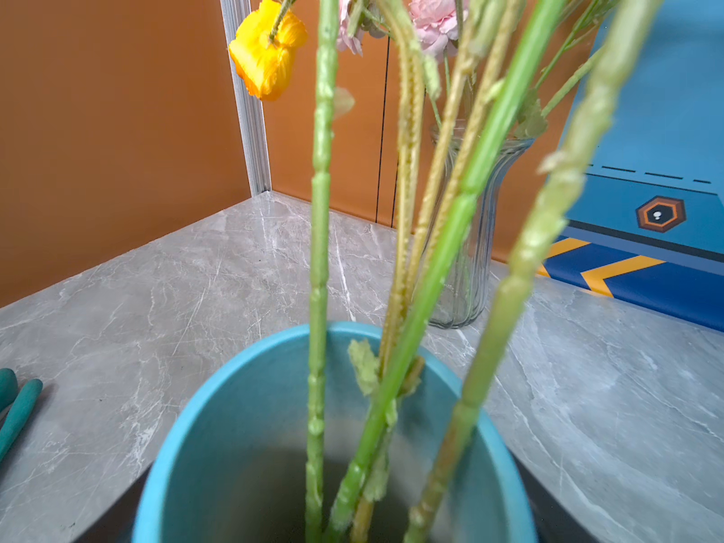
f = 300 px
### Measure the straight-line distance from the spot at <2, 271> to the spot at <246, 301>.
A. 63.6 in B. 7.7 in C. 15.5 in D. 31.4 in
C.

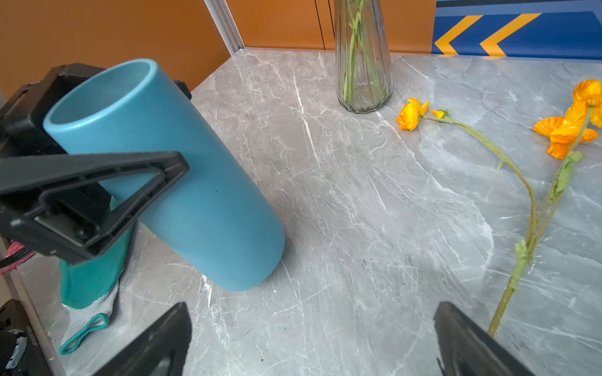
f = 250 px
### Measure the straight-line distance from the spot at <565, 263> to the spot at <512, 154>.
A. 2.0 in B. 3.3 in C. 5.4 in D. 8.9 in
C.

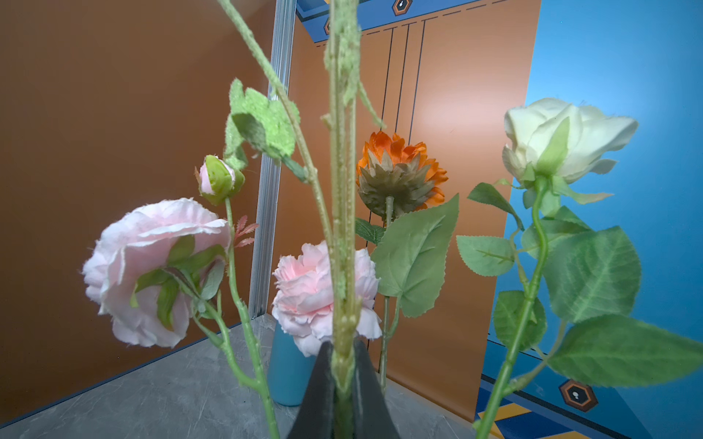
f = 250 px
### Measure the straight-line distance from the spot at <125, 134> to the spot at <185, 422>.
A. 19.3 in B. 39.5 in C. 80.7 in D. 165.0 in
A.

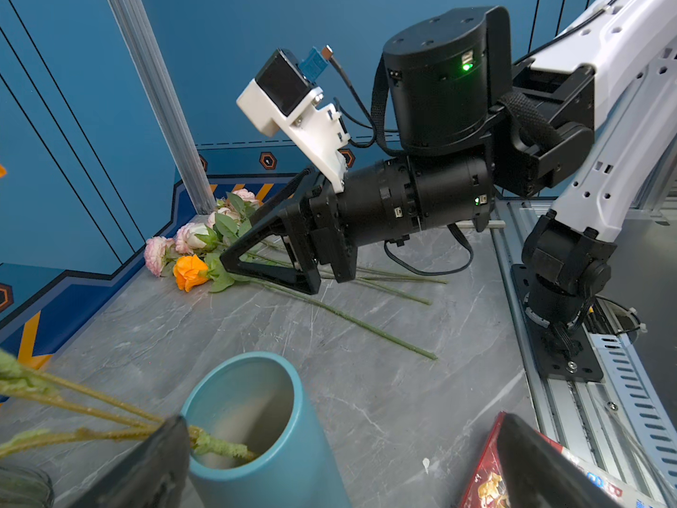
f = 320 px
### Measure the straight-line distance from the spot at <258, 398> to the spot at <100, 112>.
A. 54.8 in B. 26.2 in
B.

